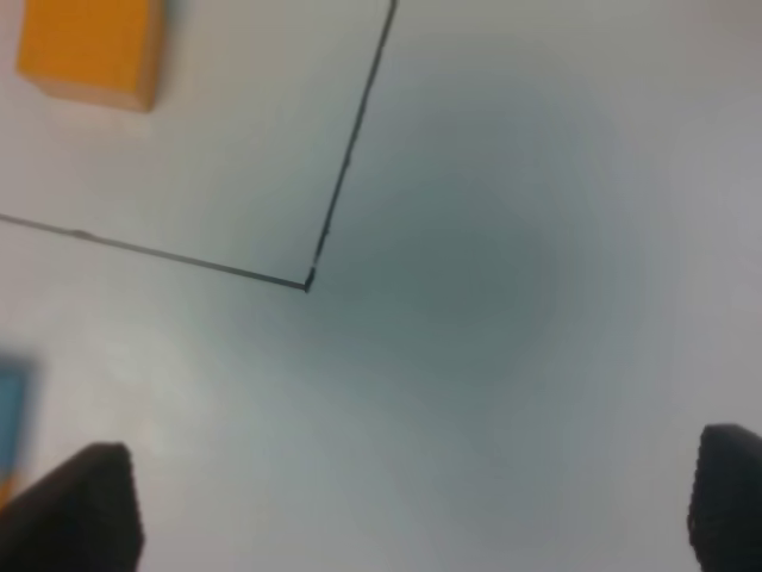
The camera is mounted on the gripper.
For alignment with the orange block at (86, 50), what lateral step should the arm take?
10.2 centimeters to the left or so.

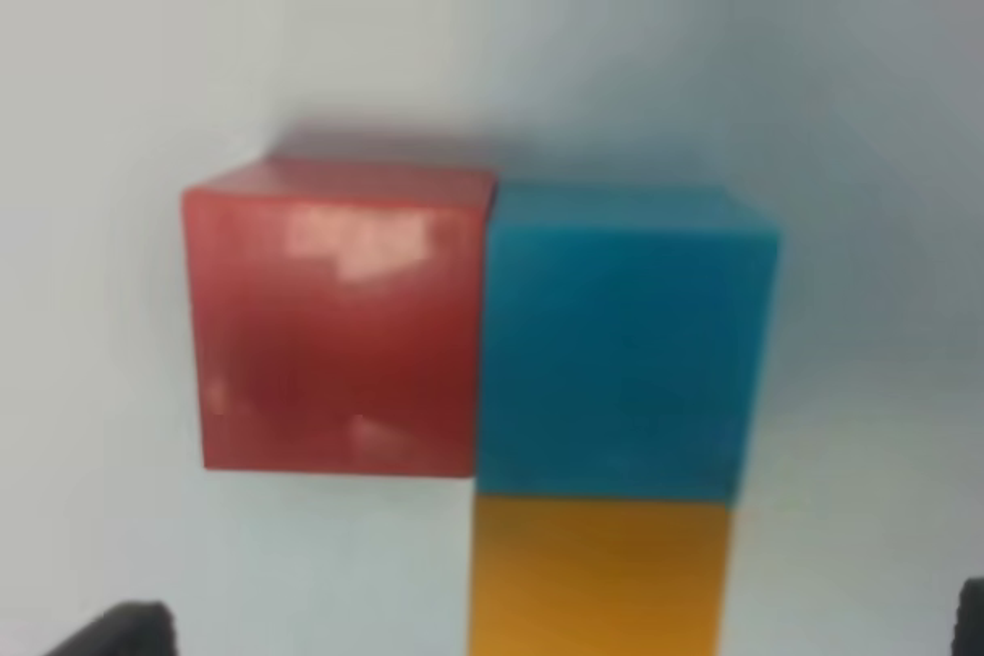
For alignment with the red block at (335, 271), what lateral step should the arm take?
2.6 centimeters to the left or so.

